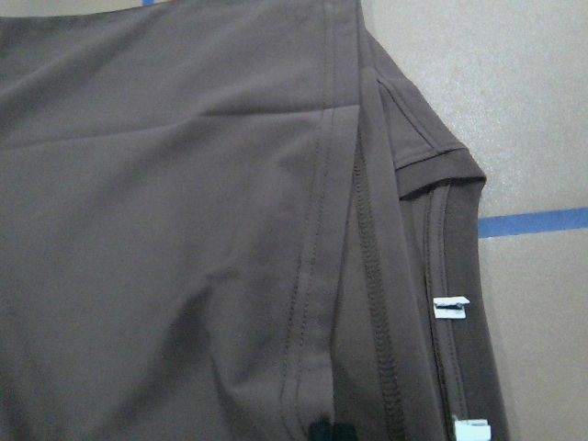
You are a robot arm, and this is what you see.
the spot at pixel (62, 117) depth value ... 284 mm.
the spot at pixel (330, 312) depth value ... 197 mm.
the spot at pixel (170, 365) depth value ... 202 mm.
